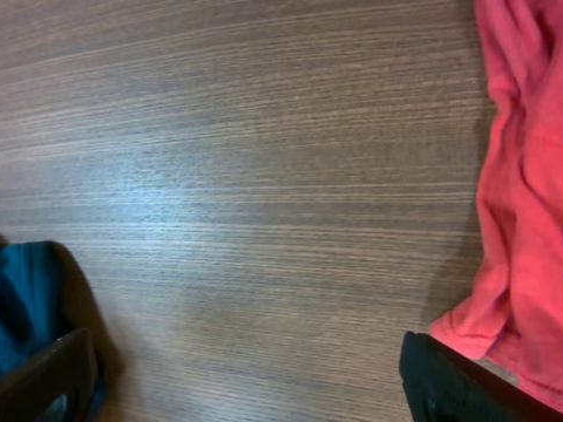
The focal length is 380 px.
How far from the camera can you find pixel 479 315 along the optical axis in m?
0.193

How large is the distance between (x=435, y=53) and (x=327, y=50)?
59 mm

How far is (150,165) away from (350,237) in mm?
147

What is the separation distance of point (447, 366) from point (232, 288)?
18.5cm

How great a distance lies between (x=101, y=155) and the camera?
0.279 meters

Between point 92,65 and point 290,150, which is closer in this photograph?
point 290,150

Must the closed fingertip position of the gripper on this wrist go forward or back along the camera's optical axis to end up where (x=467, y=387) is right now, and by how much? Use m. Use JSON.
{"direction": "back", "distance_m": 0.025}

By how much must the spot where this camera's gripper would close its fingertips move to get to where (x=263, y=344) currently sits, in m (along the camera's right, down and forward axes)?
(-0.005, 0.051, 0.148)

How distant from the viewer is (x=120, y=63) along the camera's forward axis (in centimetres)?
27.2

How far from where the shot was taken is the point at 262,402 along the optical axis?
0.800 feet

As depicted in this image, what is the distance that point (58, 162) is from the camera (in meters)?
0.292

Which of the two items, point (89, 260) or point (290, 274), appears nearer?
point (290, 274)

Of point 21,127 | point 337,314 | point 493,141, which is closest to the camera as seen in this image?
point 493,141

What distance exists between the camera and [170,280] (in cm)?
26.3

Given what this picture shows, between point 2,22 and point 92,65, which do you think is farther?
point 2,22

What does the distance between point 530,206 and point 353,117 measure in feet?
0.325

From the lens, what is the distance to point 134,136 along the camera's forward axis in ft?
0.885

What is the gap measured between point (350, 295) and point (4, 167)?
30.6 centimetres

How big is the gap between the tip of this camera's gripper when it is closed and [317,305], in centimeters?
14.2

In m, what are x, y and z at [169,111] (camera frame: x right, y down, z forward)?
(-0.079, -0.069, 0.261)

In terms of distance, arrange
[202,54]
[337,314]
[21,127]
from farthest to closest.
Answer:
[21,127], [202,54], [337,314]

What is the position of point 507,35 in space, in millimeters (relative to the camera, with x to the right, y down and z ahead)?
(108, -84, 189)

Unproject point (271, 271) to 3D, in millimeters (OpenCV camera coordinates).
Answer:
(-7, 38, 241)

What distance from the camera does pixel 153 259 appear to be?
26.7 cm

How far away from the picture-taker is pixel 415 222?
0.707 ft

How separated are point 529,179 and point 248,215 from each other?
5.92 inches

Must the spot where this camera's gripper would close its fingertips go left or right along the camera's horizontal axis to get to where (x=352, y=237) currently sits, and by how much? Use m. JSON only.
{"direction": "right", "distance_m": 0.048}
